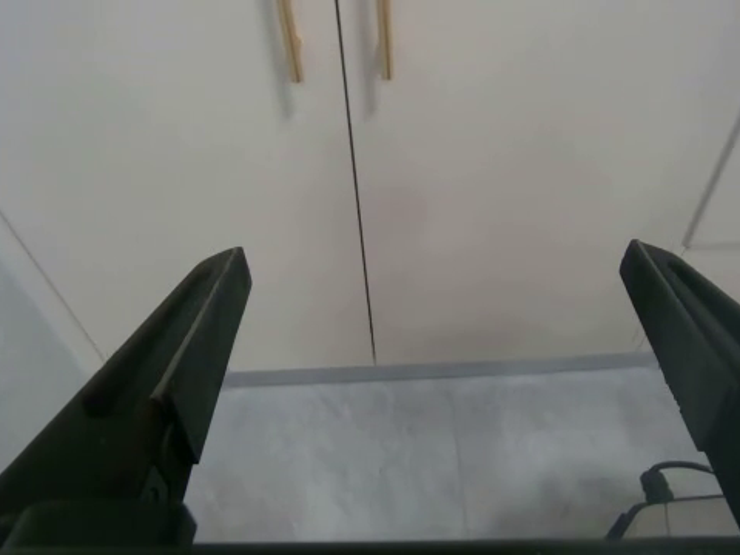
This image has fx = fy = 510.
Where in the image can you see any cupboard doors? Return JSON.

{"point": [363, 153]}

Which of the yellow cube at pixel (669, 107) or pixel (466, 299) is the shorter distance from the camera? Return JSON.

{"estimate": null}

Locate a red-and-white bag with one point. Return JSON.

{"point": null}

